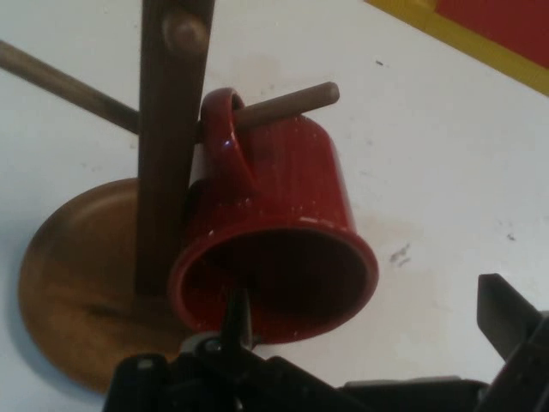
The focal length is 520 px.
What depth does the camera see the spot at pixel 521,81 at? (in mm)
828 mm
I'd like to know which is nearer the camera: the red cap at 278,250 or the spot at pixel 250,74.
no red cap in view
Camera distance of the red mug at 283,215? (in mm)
219 mm
